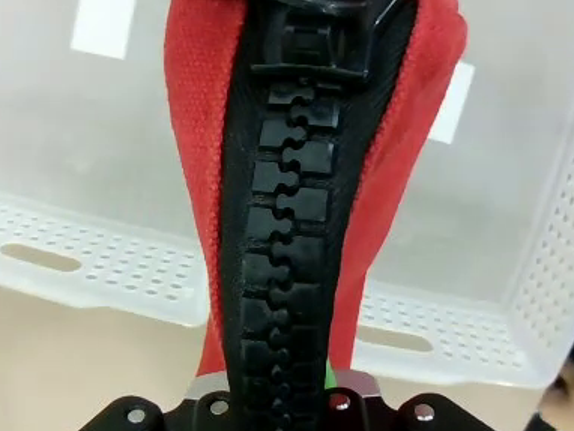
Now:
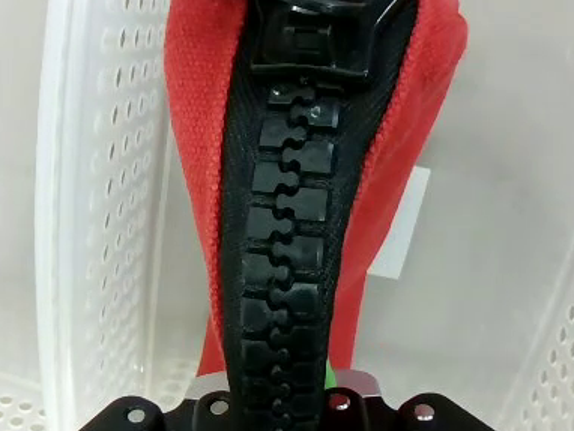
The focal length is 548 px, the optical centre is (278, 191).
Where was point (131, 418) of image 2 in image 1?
on the gripper
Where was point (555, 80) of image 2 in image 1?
[553, 21]
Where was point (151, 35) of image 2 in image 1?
out of view
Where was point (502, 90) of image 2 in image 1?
[519, 24]
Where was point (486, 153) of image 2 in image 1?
[508, 64]
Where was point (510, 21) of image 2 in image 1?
out of view
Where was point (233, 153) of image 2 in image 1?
on the gripper
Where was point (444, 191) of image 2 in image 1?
[481, 87]
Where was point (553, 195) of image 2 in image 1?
[552, 98]
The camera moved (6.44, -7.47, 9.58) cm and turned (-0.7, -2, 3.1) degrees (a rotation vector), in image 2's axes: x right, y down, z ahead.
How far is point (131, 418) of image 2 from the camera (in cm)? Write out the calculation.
In image 1: it moves with the camera, so can't triangulate
Depth by eye ≈ 11.0 cm
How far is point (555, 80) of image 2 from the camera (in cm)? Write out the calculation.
In image 1: (553, 21)
Lens distortion: too large to triangulate
Depth by eye ≈ 19.9 cm
